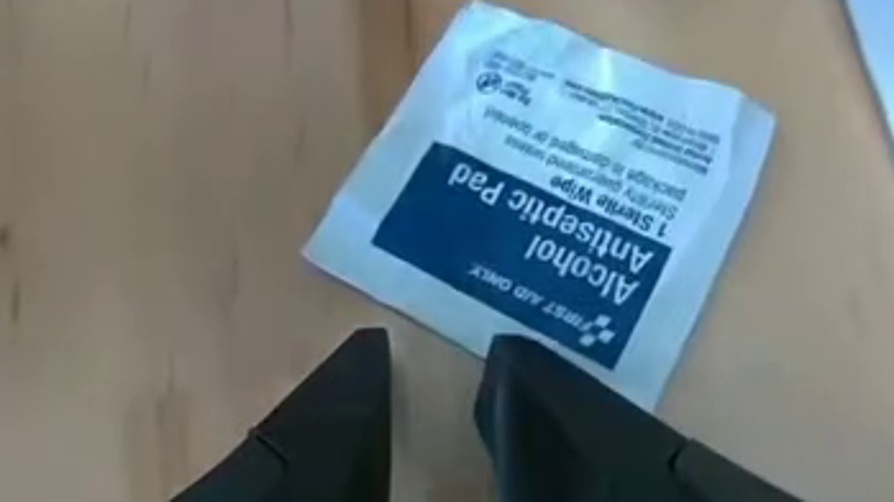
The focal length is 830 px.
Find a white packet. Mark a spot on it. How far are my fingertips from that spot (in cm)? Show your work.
Where the fingertips would meet: at (457, 381), depth ≈ 11.0 cm
White packet: at (536, 213), depth ≈ 11.3 cm
Forward = object depth − fingertip depth = 11.3 − 11.0 = 0.3 cm
Right of the fingertips ≈ 1.1 cm
Down from the fingertips ≈ -2.2 cm
Distance = √(forward² + right² + down²) = √(0.3² + 1.1² + (-2.2)²) = 2.5 cm
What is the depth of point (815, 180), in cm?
11.2
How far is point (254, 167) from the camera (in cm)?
12.2
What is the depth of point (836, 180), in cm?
11.2
